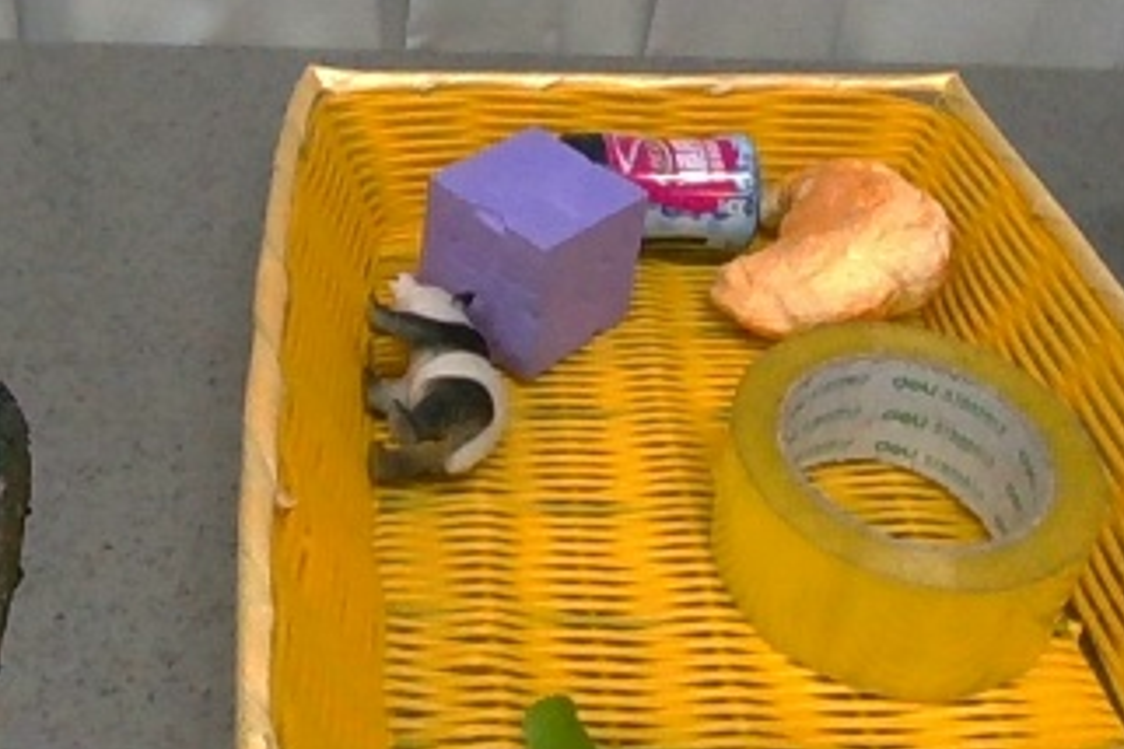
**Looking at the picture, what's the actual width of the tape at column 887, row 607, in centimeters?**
Best guess: 10.3 cm.

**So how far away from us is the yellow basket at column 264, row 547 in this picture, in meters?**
Somewhere near 0.351 m.

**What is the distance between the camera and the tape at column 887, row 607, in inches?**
Its depth is about 15.1 in.

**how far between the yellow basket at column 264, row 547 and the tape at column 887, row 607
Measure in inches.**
approx 6.7 in

